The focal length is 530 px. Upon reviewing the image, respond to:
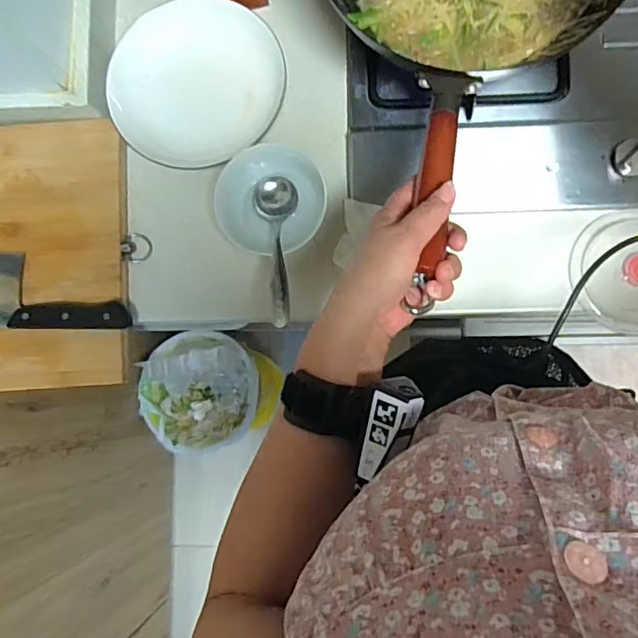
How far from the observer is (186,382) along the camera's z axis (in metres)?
1.19

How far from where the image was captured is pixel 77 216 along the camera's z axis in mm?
633

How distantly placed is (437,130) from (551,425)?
10.14 inches

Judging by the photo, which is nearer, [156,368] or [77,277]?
[77,277]

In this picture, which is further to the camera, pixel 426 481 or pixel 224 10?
pixel 224 10

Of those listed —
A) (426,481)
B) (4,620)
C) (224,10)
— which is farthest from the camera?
(4,620)

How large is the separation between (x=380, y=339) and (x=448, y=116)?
19.9 centimetres

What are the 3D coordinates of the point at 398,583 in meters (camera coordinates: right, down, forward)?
(0.034, 0.110, 0.223)

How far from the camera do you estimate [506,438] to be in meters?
0.28

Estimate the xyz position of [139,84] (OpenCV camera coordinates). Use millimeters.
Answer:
(-195, -260, 603)

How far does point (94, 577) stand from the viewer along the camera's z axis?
3.446 ft

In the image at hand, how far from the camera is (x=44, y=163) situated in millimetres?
642

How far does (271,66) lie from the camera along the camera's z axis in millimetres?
599

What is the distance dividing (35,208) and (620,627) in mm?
670

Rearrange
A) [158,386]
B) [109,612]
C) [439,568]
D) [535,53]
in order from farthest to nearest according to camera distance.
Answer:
[158,386]
[109,612]
[535,53]
[439,568]

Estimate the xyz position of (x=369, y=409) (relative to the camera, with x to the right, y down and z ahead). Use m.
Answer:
(0.034, 0.058, 0.346)

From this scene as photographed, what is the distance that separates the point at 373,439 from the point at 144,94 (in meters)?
0.47

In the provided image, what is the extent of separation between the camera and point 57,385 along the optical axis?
62.8cm

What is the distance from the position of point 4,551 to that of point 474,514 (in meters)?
0.83

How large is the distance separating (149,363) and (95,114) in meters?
0.72

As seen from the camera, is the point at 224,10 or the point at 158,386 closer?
the point at 224,10

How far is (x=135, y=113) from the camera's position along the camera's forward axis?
0.61m

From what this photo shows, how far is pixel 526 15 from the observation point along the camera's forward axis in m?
0.50
